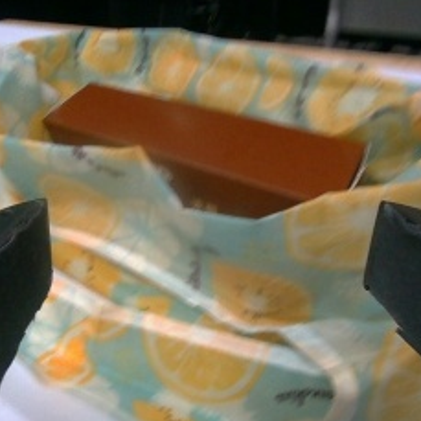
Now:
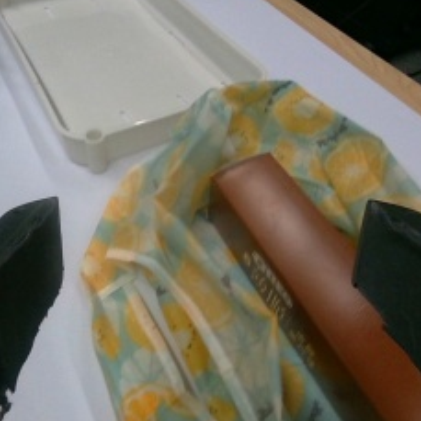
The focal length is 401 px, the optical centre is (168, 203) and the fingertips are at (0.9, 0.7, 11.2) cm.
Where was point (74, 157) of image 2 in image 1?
out of view
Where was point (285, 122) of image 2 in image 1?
[98, 65]
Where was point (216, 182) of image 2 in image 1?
[48, 123]
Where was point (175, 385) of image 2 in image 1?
[91, 307]
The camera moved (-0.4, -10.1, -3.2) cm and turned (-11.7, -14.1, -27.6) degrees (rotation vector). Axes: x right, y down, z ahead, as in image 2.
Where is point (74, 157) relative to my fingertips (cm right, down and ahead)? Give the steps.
Match in image 1: out of view, so can't triangulate
Depth by eye: about 33.9 cm
Right of the camera = (x - centre x) * depth / focal length = (74 - 168) * 33.9 / 401 = -7.9 cm
Down from the camera = (y - centre y) * depth / focal length = (157 - 203) * 33.9 / 401 = -3.9 cm
From the fingertips = (right, down, depth) - fingertips = (-7.9, -3.9, 33.9) - (0.9, 0.7, 11.2) = (-8.8, -4.6, 22.7) cm
Between the fingers? no
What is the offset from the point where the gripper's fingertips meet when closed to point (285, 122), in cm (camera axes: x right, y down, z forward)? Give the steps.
Match in image 1: (98, 65)
Lens distortion: small
Without the rotation = (98, 65) rotated by (11.7, 14.1, 27.6) degrees = (293, -29)
Parallax in y = -29 - 122 = -151 px
Pixels from centre = -29 - 203 = -232 px
Depth = (focal length * move down - pixels from centre * move ahead) / parallax = (401 * (-10.1) - (-232) * (-3.2)) / (-151) = (-4050.1 - 742.4) / (-151) = -4792.5 / (-151) = 31.7 cm
Right of the camera = (x - centre x) * depth / focal length = (285 - 168) * 31.7 / 401 = 9.2 cm
Down from the camera = (y - centre y) * depth / focal length = (122 - 203) * 31.7 / 401 = -6.4 cm
From the fingertips = (right, down, depth) - fingertips = (9.2, -6.4, 31.7) - (0.9, 0.7, 11.2) = (8.3, -7.1, 20.5) cm
Between the fingers? no
